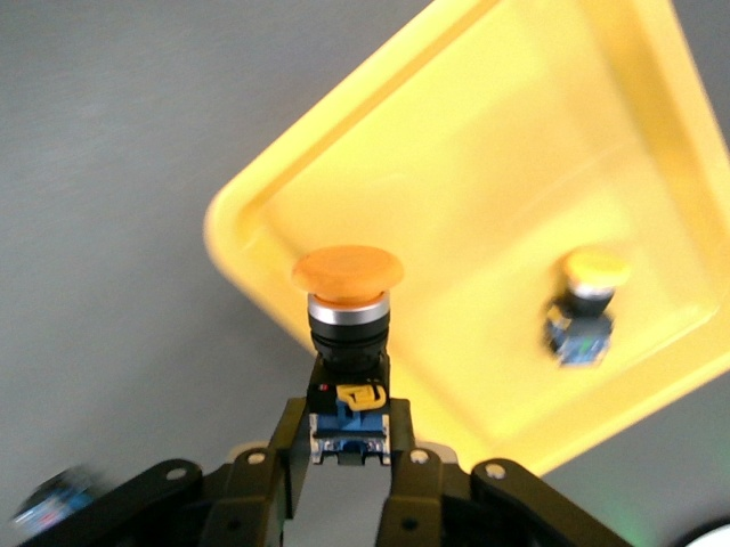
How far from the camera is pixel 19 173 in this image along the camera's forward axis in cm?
25.7

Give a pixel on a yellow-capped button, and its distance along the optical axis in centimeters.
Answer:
(346, 279), 14.6 centimeters

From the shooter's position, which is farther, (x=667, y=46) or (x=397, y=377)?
(x=397, y=377)

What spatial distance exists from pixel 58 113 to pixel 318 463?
24.1 cm

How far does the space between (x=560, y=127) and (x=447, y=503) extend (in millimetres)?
241

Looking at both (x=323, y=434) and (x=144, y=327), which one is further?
(x=144, y=327)

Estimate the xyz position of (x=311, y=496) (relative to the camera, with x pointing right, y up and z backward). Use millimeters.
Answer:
(-52, -205, -406)

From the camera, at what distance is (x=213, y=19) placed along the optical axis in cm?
23.0

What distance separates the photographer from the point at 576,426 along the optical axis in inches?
14.16

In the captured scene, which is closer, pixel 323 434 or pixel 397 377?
pixel 323 434

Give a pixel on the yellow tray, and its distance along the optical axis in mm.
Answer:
(513, 149), 273 mm

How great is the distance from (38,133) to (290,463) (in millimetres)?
245

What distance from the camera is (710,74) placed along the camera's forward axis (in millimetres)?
264

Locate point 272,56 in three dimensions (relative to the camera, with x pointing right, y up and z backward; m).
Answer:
(-0.053, 0.120, -0.240)

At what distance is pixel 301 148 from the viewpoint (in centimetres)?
24.2

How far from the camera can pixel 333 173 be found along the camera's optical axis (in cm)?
27.1

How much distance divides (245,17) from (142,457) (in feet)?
1.125

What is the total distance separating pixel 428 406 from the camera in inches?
13.18

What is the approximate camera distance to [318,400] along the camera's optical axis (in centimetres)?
14.5
